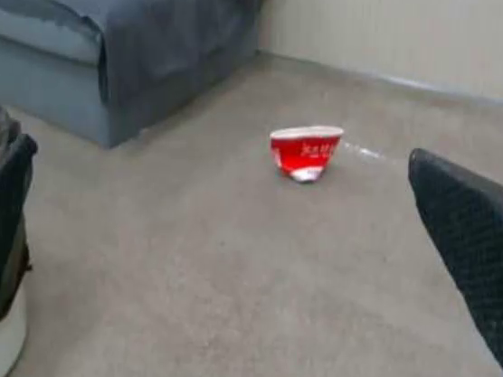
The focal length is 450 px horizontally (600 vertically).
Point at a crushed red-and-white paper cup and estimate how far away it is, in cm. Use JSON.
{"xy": [304, 150], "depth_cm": 96.5}
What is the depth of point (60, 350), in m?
0.655
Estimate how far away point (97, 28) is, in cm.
96.0
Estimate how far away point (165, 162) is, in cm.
106.8
